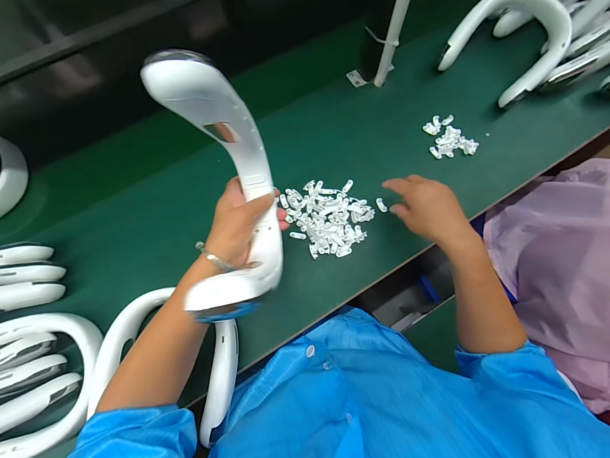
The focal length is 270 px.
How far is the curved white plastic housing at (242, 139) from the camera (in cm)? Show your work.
Endpoints: (189, 50), (240, 316)
True size ≈ 25.8 cm
Size in pixels = √((240 - 189)² + (316 - 50)²) = 271 px
Depth = focal length · true size / size in pixels = 270 · 25.8 / 271 = 25.7 cm
